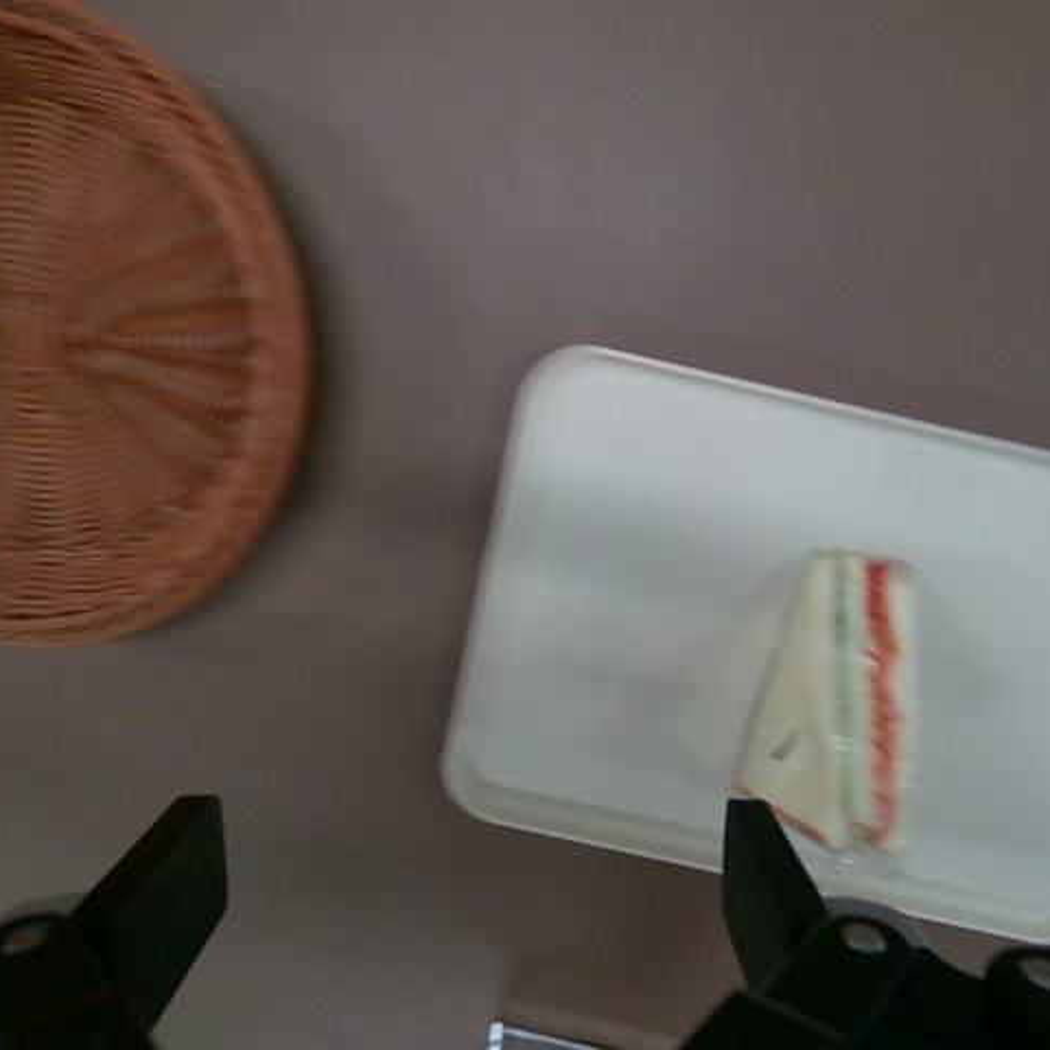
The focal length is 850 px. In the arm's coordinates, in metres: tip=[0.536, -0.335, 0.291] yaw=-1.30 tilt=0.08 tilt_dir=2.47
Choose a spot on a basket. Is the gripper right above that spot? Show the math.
Basket: pixel (47, 329)
Spot straight below the gripper: (551, 522)
Error right in the picture ≈ -0.249 m
Error up in the picture ≈ 0.101 m
Picture right, in the arm's axes = (cos(yaw), sin(yaw)) = (cos(-1.30), sin(-1.30)) = (0.267, -0.964)
Picture up, in the arm's axes = (-sin(yaw), cos(yaw)) = (0.964, 0.267)
Move = error right · picture right + error up · picture up = -0.249 · (0.267, -0.964) + 0.101 · (0.964, 0.267) = (0.031, 0.267) m
Target = tip + move = (0.536, -0.335) + (0.031, 0.267) = (0.567, -0.068) m
Distance to move = √(0.031² + 0.267²) = 0.269 m
Lined up (within 0.02 m)? 0.269 ≥ 0.02, so no
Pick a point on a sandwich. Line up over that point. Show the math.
Sandwich: pixel (841, 701)
Spot straight below the gripper: (551, 522)
Error right in the picture ≈ 0.148 m
Error up in the picture ≈ -0.089 m
Picture right, in the arm's axes = (cos(yaw), sin(yaw)) = (cos(-1.30), sin(-1.30)) = (0.267, -0.964)
Picture up, in the arm's axes = (-sin(yaw), cos(yaw)) = (0.964, 0.267)
Move = error right · picture right + error up · picture up = 0.148 · (0.267, -0.964) + (-0.089) · (0.964, 0.267) = (-0.046, -0.166) m
Target = tip + move = (0.536, -0.335) + (-0.046, -0.166) = (0.490, -0.501) m
Distance to move = √((-0.046)² + (-0.166)²) = 0.172 m
Already lined up (within 0.02 m)? 0.172 ≥ 0.02, so no
